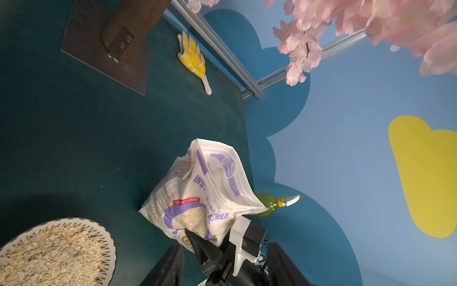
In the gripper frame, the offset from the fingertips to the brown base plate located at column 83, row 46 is 25 cm to the left, 12 cm up and 27 cm forward.
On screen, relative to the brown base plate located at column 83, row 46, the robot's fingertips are lower.
